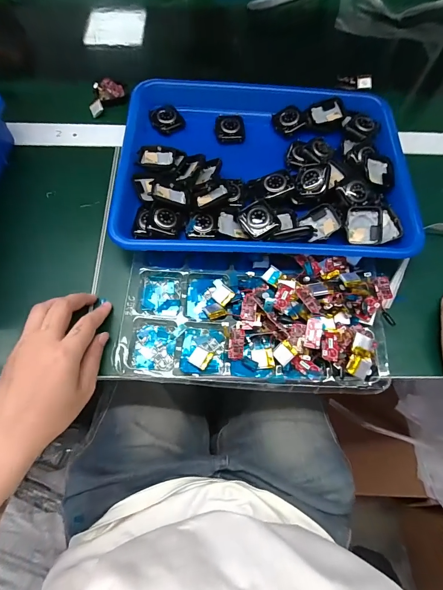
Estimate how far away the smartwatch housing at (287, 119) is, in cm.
41.3
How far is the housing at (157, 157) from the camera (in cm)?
37.7
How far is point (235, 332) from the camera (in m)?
0.311
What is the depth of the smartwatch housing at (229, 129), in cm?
41.1
